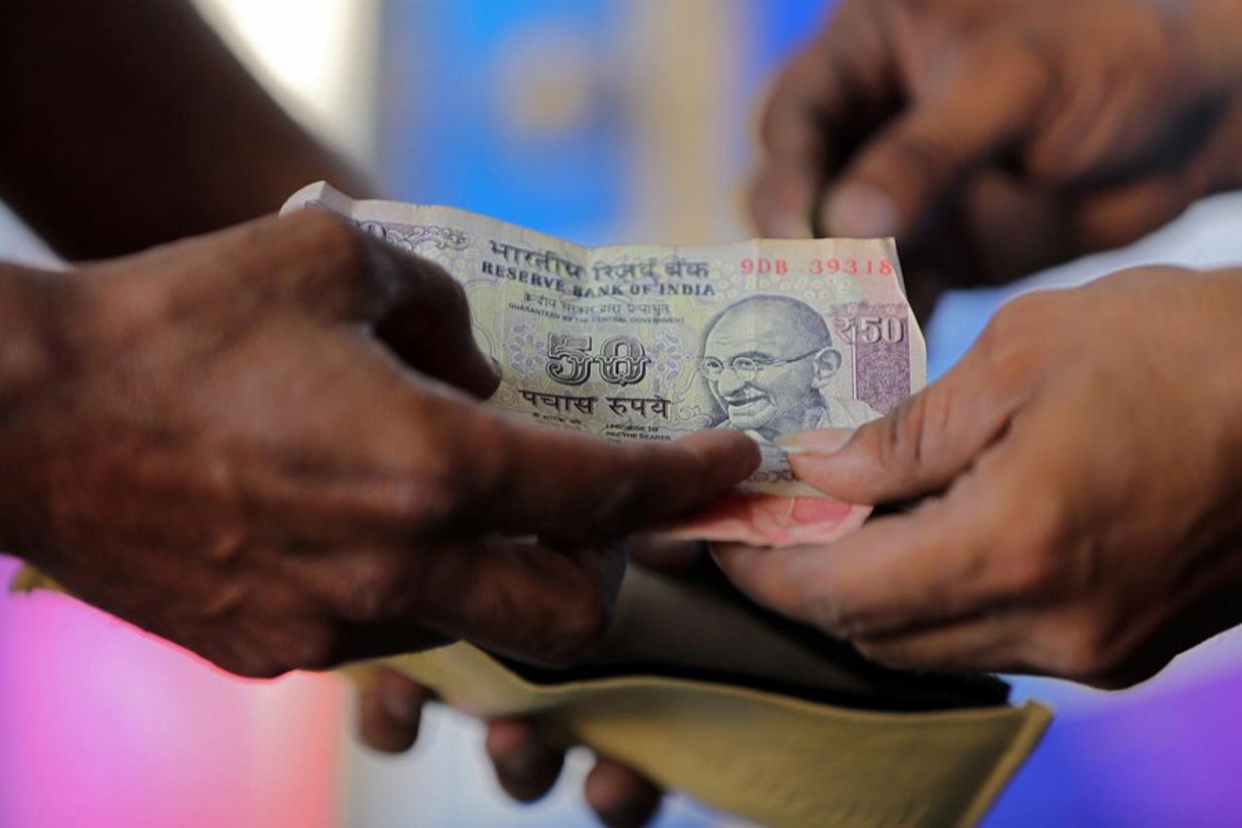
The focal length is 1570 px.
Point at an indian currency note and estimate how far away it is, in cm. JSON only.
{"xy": [682, 342], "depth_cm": 33.9}
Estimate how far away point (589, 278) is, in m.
0.345
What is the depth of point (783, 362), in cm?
33.7
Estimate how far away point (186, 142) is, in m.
0.433
